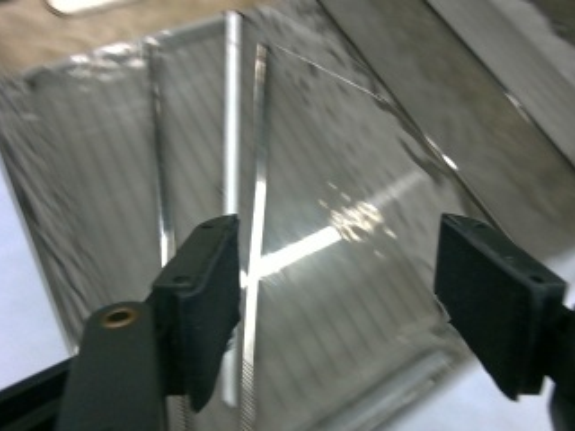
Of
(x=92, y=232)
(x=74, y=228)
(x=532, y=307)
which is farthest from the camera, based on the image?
(x=92, y=232)

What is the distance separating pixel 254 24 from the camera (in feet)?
0.91

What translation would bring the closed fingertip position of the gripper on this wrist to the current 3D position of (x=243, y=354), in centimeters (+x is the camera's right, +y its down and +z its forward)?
(-3.7, 6.0, 7.8)

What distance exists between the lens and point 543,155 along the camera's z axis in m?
0.26

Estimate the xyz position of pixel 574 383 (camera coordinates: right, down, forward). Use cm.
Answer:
(4.5, 2.7, 5.9)

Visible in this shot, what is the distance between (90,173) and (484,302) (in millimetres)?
215

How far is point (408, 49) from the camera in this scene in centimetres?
28.6

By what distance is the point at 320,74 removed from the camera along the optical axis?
0.27 meters

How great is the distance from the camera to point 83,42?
0.25 m

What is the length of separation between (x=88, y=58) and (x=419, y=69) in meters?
0.23

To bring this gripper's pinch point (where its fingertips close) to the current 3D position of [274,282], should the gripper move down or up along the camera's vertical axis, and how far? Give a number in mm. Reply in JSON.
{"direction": "down", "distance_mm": 28}

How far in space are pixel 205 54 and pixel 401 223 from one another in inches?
6.76

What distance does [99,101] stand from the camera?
0.24 metres

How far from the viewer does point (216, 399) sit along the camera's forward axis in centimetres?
18.2

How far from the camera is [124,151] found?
0.23 meters

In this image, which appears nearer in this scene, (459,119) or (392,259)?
(392,259)

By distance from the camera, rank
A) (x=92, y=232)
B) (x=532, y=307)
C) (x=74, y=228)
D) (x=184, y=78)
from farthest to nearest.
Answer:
(x=184, y=78), (x=92, y=232), (x=74, y=228), (x=532, y=307)

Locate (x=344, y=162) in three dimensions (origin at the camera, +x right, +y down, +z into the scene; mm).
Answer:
(35, -33, 240)

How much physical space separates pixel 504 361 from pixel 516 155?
227 mm

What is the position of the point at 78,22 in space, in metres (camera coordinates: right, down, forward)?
(-0.126, -0.116, 0.240)

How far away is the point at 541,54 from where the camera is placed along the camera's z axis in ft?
0.98

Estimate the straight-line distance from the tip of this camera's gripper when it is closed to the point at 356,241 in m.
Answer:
0.11

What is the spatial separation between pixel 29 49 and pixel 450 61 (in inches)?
11.02

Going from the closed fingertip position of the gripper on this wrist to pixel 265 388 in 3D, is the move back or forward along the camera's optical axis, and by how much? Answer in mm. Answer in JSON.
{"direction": "forward", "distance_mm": 74}

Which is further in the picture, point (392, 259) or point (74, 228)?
point (392, 259)

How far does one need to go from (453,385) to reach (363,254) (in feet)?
0.27
